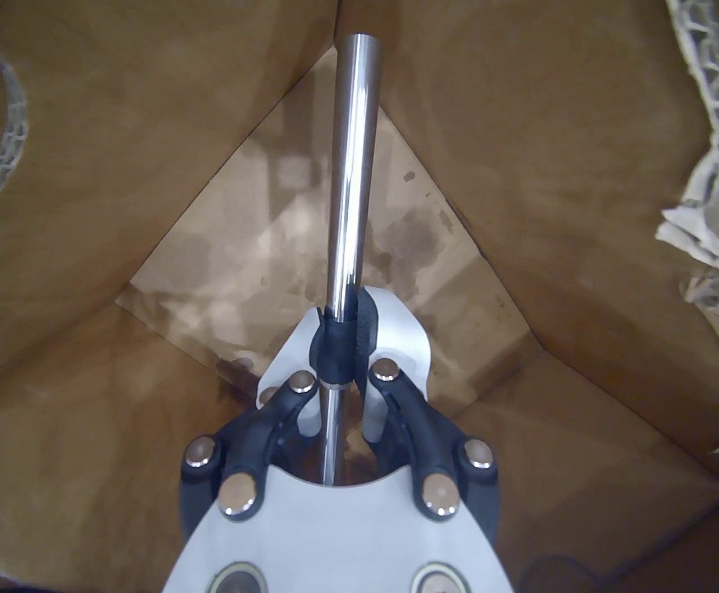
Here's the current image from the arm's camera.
| measured depth of the shiny metal rod located at [350, 169] (mm) | 101 |
| depth at the point at [477, 483] (mm) | 64 |
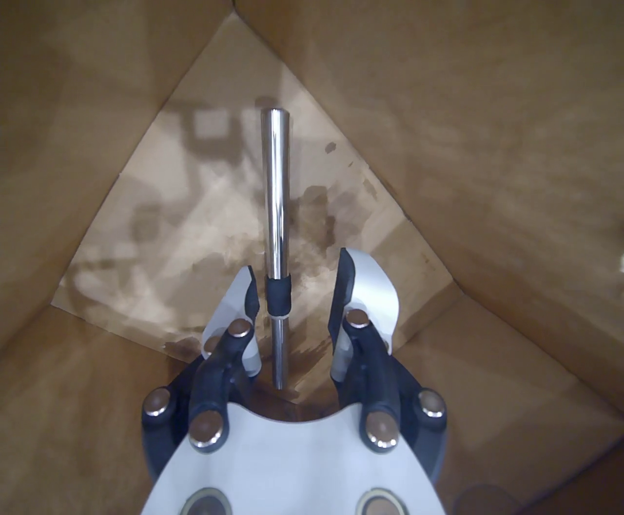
| measured depth of the point at [232, 175] (mm) | 147 |
| depth at the point at [152, 229] (mm) | 152 |
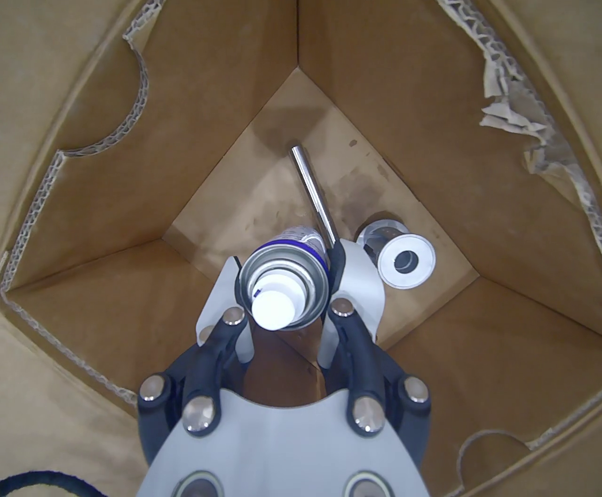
| measured depth of the shiny metal rod located at [312, 192] (mm) | 217 |
| depth at the point at [410, 143] (mm) | 157 |
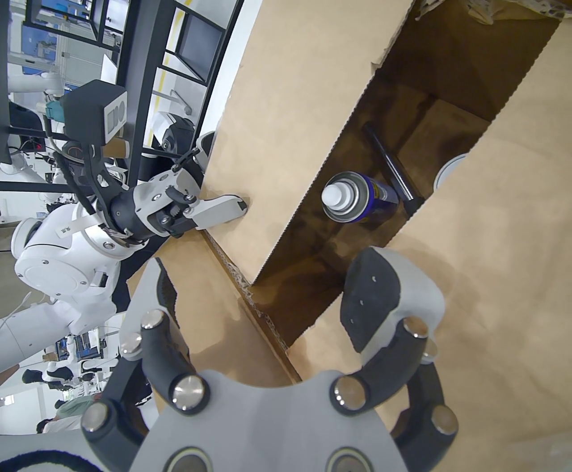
| measured depth of the point at [157, 130] (mm) | 1533 |
| depth at the blue spray can located at [353, 199] (mm) | 164 |
